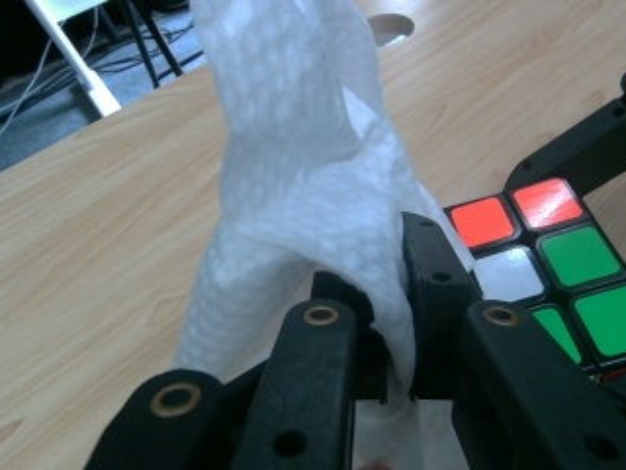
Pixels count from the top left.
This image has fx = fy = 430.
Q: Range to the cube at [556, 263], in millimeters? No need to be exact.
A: Close to 102 mm.
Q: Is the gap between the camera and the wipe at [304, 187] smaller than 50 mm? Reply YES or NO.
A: NO
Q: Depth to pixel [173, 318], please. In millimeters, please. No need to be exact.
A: That's 210 mm.
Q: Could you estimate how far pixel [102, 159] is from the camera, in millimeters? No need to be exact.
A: Maybe 302 mm.
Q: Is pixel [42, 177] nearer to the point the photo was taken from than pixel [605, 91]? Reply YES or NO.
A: NO
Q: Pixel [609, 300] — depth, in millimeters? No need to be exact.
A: Close to 94 mm.
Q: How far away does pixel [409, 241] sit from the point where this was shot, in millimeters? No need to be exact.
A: Close to 88 mm.
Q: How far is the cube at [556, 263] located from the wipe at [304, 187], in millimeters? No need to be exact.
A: Just about 67 mm.
